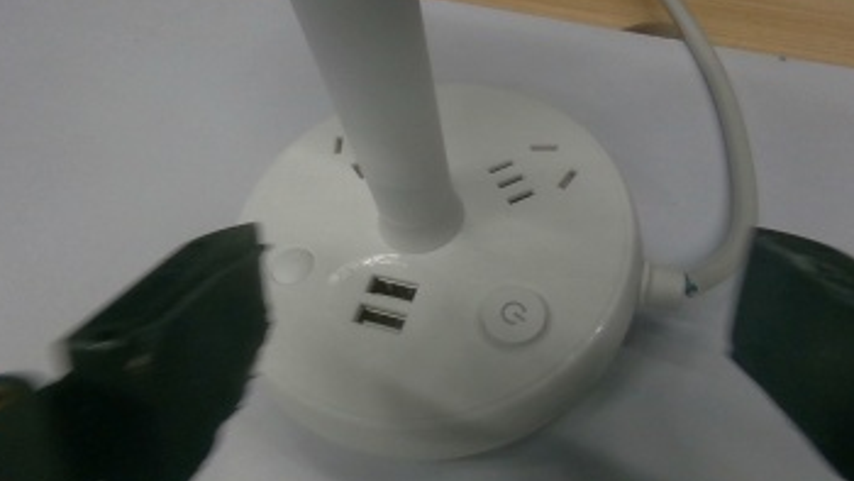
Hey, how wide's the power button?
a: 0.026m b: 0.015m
b
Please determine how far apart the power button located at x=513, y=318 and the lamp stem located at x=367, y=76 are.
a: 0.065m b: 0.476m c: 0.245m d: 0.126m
a
